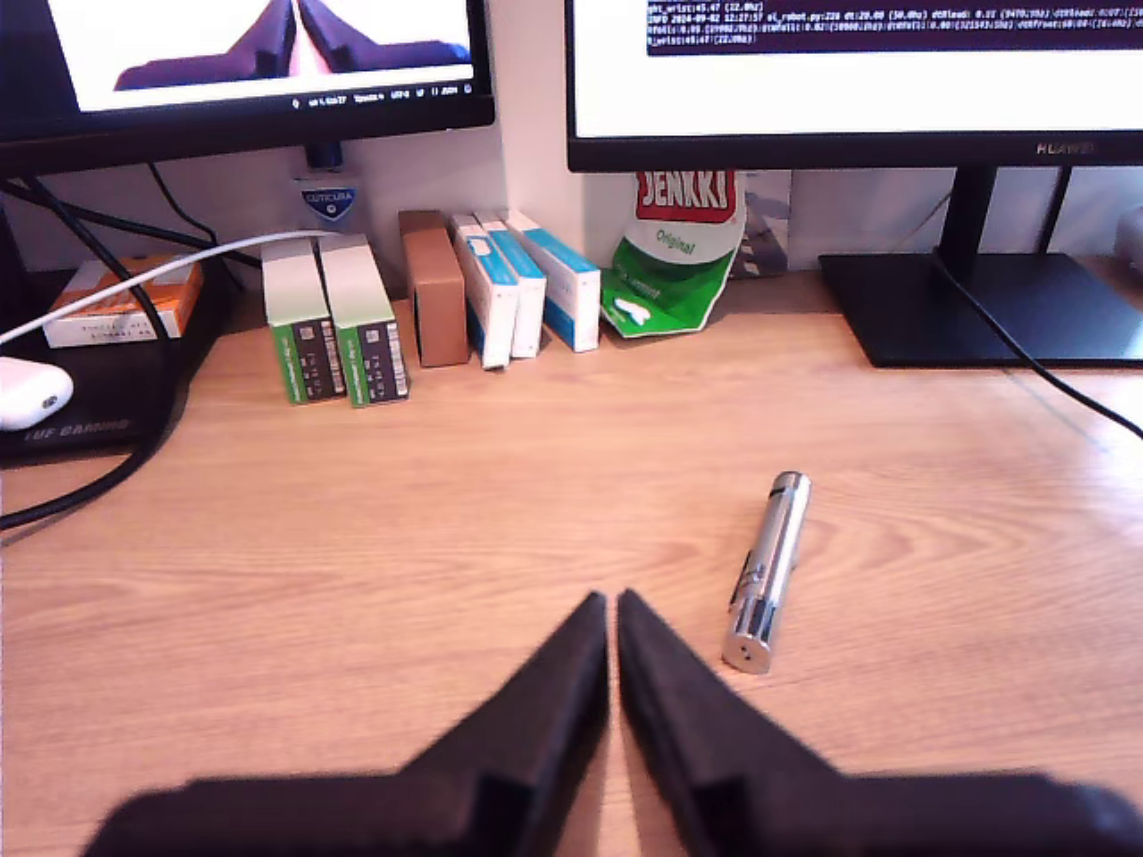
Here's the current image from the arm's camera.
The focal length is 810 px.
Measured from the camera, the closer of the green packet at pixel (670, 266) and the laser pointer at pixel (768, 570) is the laser pointer.
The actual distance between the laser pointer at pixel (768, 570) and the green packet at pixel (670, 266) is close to 33 cm.
